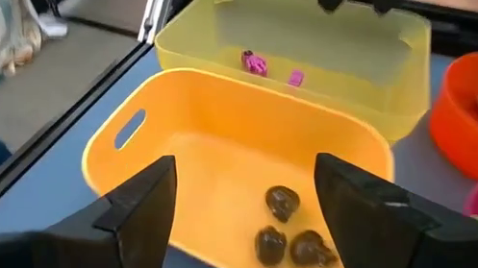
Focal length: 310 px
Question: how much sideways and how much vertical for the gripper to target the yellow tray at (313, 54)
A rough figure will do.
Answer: Slide 0.09 m right and 0.01 m up.

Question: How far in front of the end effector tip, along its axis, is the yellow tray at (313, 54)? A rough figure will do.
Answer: 0.22 m ahead.

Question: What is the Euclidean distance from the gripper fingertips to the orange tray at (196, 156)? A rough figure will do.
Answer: About 0.13 m.

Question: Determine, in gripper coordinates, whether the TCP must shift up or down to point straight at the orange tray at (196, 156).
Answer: Shift down.

